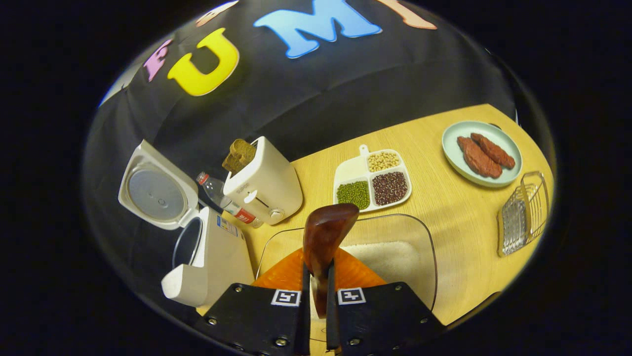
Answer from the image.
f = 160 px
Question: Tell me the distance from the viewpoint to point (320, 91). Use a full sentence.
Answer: Relative to the camera, point (320, 91) sits at a depth of 44.2 centimetres.

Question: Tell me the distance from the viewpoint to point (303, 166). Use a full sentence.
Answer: Relative to the camera, point (303, 166) sits at a depth of 52.5 centimetres.

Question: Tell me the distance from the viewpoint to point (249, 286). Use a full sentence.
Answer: Relative to the camera, point (249, 286) sits at a depth of 6.6 centimetres.

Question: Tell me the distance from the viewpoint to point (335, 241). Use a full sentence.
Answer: Relative to the camera, point (335, 241) sits at a depth of 8.5 centimetres.

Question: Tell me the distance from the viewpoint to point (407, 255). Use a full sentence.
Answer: Relative to the camera, point (407, 255) sits at a depth of 18.1 centimetres.

